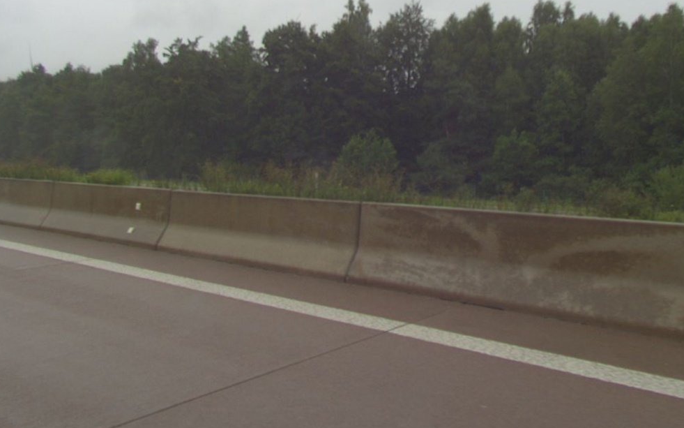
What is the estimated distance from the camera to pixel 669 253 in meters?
5.28

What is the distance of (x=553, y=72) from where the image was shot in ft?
228

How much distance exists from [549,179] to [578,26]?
19.2 m

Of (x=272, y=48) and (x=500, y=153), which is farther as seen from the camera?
(x=272, y=48)

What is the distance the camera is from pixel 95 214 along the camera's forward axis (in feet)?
36.4

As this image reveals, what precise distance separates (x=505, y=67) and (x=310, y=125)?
2184cm

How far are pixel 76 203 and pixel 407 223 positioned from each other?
6.72 metres

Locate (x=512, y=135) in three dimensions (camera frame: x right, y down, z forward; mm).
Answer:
(17189, -7675, 68871)

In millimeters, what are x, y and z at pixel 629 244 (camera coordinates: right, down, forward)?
(2257, 234, 5453)

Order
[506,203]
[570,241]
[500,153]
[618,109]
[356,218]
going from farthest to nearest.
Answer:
[500,153]
[618,109]
[356,218]
[506,203]
[570,241]

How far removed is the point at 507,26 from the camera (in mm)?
74237

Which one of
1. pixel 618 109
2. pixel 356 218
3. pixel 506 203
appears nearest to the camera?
pixel 506 203

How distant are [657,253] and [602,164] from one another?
6074cm

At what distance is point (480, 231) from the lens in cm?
638

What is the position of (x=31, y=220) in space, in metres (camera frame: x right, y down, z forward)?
(-5.39, 0.09, 12.34)

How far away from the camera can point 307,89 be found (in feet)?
248

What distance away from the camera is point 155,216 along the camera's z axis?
9.92 meters

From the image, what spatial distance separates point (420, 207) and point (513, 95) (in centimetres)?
6508

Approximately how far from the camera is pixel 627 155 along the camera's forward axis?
5704 centimetres

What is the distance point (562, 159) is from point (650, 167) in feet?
45.9

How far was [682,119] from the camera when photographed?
4986 centimetres

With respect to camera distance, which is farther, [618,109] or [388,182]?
[618,109]
